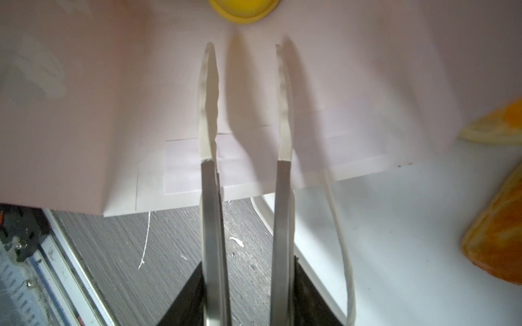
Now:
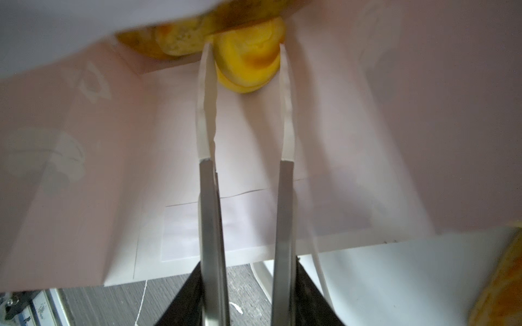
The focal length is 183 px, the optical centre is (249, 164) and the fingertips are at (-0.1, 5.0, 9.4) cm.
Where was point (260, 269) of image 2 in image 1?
[261, 203]
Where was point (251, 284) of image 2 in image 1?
[251, 220]
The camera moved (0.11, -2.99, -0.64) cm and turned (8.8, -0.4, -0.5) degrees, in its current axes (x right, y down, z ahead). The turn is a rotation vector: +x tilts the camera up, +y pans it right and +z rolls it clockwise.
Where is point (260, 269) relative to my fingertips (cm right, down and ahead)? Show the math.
Match in image 1: (261, 203)
Lens distortion: small, but non-square pixels can throw off triangulation
Depth by eye ≈ 16.9 cm
Right of the camera ≈ 1.0 cm
Down from the camera ≈ 9.1 cm
From the fingertips = (right, down, depth) − fingertips = (1.0, 9.1, 16.9) − (-0.1, 5.0, 9.4) = (1.1, 4.1, 7.5) cm
Between the fingers? no
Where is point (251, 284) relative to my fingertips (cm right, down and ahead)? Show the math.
Match in image 1: (251, 220)
Lens distortion: small, but non-square pixels can throw off triangulation
Depth by eye ≈ 17.5 cm
Right of the camera ≈ 0.2 cm
Down from the camera ≈ 10.8 cm
From the fingertips = (right, down, depth) − fingertips = (0.2, 10.8, 17.5) − (-0.1, 5.0, 9.4) = (0.3, 5.8, 8.1) cm
Between the fingers? no
